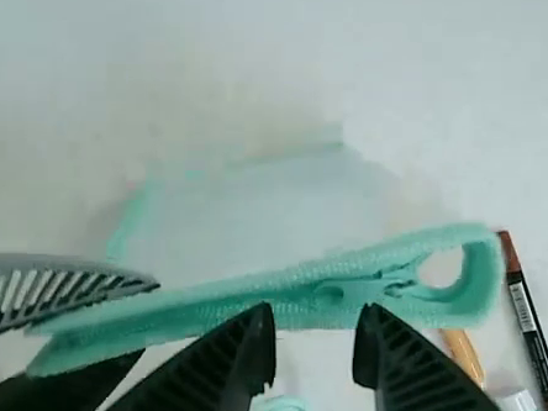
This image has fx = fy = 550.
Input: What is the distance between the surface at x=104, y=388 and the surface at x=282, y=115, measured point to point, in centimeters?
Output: 21 cm
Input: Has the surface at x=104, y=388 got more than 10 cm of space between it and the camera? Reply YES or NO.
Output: YES
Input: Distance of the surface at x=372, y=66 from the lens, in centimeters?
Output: 36 cm
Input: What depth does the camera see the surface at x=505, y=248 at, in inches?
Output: 13 in
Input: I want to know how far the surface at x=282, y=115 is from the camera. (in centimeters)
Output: 35 cm
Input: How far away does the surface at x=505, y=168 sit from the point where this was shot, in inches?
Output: 13 in
